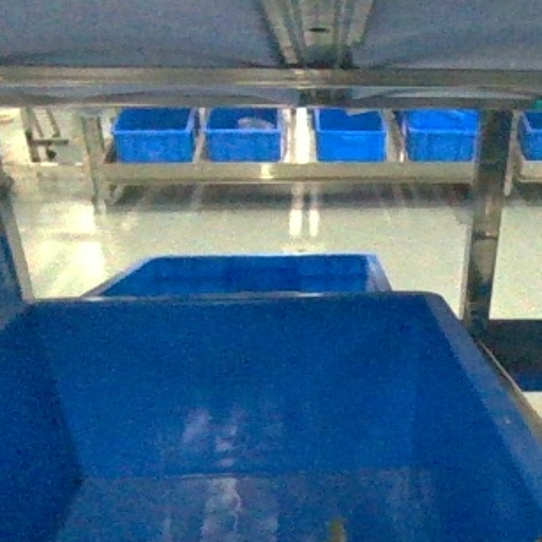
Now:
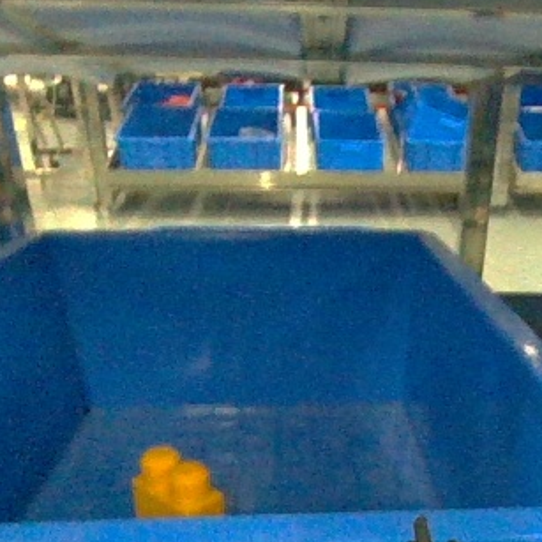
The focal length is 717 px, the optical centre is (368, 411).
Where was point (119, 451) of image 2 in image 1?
[111, 535]
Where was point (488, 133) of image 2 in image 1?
[496, 159]
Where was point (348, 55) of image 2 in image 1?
[350, 98]
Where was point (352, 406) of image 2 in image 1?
[356, 473]
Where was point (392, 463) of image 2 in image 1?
out of view
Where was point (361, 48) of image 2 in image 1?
[363, 95]
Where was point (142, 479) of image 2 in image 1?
out of view
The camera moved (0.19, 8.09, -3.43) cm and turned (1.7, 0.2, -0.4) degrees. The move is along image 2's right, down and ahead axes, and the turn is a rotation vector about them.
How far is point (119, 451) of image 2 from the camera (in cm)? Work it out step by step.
Match in image 1: (111, 535)
Lens distortion: small
With the camera's turn undone = (111, 535) rotated by (-1.7, -0.2, 0.4) degrees = (106, 555)
Shift in y = 555 - 451 = 104 px
Pixels from centre = 555 - 411 = 144 px
Depth = (focal length · move down - pixels from centre · move ahead) / shift = (717 · 8.09 - 144 · (-3.43)) / 104 = (5800.53 - (-493.92)) / 104 = 6294.45 / 104 = 60.5 cm
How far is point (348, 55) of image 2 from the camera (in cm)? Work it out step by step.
Match in image 1: (350, 98)
Lens distortion: small
With the camera's turn undone = (350, 98) rotated by (-1.7, -0.2, 0.4) degrees = (350, 123)
Shift in y = 123 - 55 = 68 px
Pixels from centre = 123 - 411 = -288 px
Depth = (focal length · move down - pixels from centre · move ahead) / shift = (717 · 8.09 - (-288) · (-3.43)) / 68 = (5800.53 - 987.84) / 68 = 4812.69 / 68 = 70.8 cm
